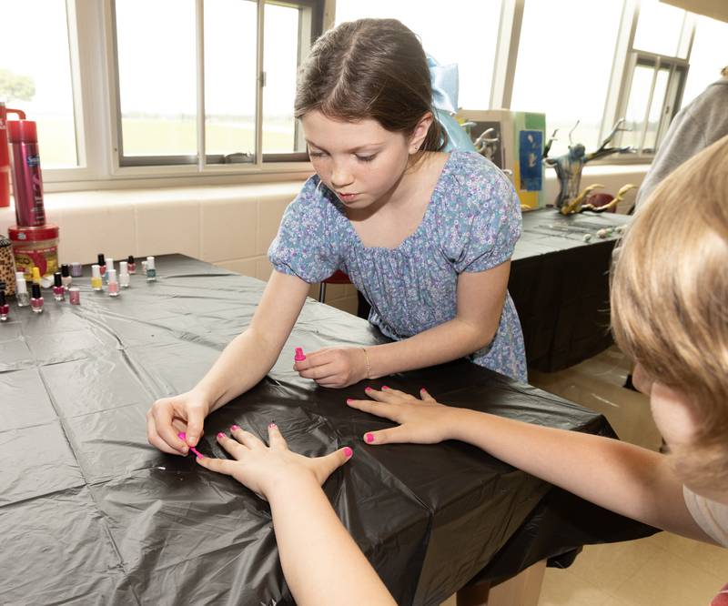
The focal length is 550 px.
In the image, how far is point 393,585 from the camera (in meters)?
0.58

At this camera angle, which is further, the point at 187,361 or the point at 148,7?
the point at 148,7

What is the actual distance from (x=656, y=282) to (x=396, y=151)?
1.64ft

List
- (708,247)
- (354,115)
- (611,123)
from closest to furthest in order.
1. (708,247)
2. (354,115)
3. (611,123)

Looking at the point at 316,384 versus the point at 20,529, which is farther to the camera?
the point at 316,384

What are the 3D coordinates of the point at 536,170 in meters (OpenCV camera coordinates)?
(0.92, -0.71, 2.92)

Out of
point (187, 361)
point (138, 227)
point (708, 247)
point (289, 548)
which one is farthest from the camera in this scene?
point (138, 227)

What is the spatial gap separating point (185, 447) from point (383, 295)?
500 millimetres

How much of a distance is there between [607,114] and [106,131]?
361 cm

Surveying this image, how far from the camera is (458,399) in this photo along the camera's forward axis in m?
0.84

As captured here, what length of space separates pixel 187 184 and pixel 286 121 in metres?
0.56

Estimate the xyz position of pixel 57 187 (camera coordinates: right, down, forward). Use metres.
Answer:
(-0.98, -0.37, 1.75)

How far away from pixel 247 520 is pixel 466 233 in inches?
22.1

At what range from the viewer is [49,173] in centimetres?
173

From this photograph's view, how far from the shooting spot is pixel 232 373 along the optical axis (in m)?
0.79

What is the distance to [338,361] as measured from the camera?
0.83m

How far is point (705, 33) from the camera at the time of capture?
15.2ft

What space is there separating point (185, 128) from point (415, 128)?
1445 mm

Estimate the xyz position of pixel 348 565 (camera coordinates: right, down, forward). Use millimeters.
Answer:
(-15, 241, 502)

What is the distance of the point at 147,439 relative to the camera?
0.68m

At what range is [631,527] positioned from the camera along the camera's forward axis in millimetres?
790

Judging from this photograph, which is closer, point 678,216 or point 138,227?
point 678,216

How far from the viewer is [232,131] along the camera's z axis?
2154 mm
